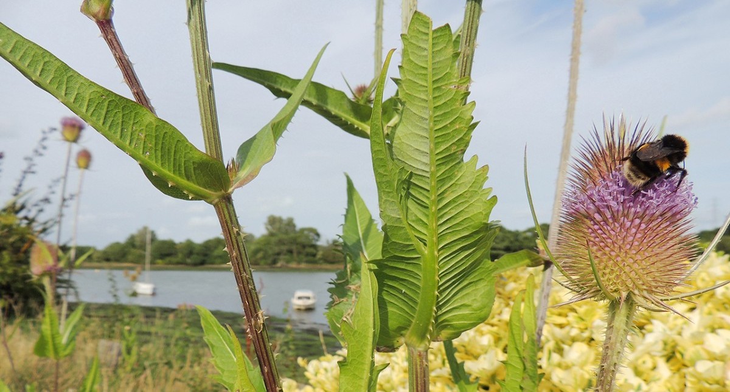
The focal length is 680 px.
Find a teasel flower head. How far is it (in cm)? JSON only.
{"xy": [623, 225], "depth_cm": 23.9}
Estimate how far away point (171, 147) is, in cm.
19.4
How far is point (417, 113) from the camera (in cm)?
19.3
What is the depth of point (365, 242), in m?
0.270
